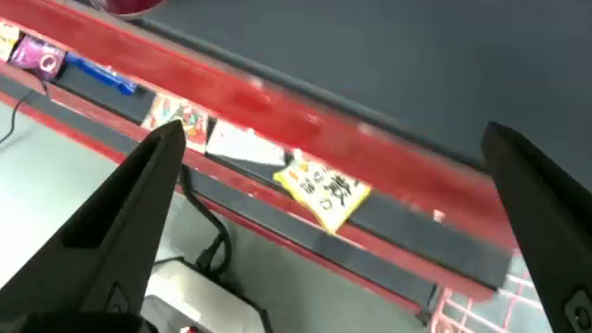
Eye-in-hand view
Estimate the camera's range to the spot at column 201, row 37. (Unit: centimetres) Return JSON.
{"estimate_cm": 23.6}

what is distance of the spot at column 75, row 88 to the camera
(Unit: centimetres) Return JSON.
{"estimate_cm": 71.2}

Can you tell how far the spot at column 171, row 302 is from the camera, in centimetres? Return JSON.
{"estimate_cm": 93.5}

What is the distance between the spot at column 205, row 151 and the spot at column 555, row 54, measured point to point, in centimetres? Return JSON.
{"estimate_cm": 53.6}

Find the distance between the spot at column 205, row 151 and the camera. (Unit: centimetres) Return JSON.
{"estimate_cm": 66.0}

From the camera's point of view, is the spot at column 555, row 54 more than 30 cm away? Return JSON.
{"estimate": false}

